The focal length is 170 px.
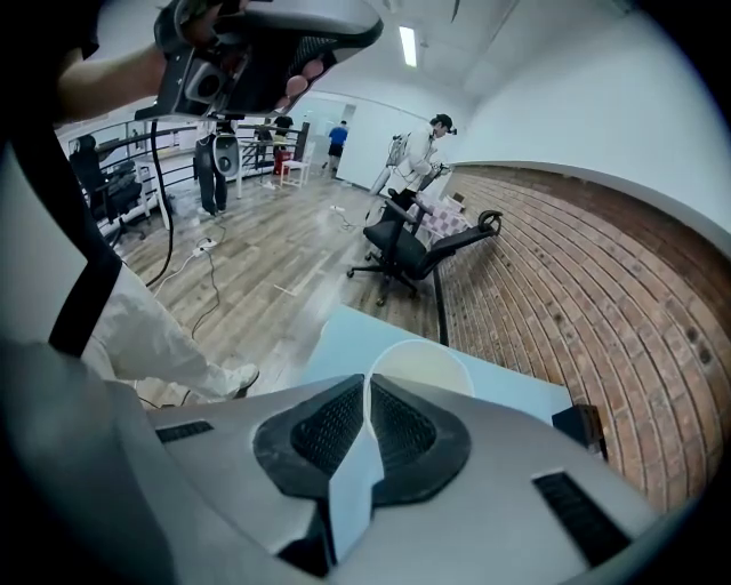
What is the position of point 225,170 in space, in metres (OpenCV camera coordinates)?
(-1.507, -1.273, 1.288)

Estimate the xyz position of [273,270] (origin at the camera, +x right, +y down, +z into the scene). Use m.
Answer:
(-0.782, -0.172, 1.319)

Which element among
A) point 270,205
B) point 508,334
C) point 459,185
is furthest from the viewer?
point 459,185

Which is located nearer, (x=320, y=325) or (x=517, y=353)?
(x=517, y=353)

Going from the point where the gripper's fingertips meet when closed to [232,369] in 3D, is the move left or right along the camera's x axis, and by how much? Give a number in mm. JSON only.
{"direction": "left", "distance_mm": 717}

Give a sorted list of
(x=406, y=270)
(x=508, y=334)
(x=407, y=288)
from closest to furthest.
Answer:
(x=508, y=334)
(x=406, y=270)
(x=407, y=288)

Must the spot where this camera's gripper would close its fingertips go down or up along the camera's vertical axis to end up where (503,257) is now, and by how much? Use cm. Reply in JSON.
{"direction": "up", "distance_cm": 27.6}

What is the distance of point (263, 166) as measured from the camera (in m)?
3.006

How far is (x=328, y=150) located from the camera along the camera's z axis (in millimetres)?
4173

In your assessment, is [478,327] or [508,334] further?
[478,327]

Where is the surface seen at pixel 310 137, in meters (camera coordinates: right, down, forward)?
(-1.697, -4.506, 3.930)

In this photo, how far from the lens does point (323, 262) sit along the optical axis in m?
1.594

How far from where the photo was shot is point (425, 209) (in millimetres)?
1398

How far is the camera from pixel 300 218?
205.2 cm

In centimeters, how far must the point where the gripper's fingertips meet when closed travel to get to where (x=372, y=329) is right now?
20.1

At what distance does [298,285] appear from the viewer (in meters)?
1.302

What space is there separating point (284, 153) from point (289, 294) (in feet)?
12.321

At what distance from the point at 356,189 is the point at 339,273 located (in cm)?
345.4

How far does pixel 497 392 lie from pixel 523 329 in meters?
0.601

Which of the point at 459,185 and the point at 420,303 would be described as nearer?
the point at 420,303

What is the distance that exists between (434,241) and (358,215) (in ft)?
4.292

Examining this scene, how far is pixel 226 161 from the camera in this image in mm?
1229

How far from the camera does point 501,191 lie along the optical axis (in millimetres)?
1173

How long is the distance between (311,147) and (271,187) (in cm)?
104.9

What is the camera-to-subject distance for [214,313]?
0.891 metres

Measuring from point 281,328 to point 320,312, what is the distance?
29.0 cm

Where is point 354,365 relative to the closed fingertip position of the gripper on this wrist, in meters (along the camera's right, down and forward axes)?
(-0.013, 0.060, 0.143)
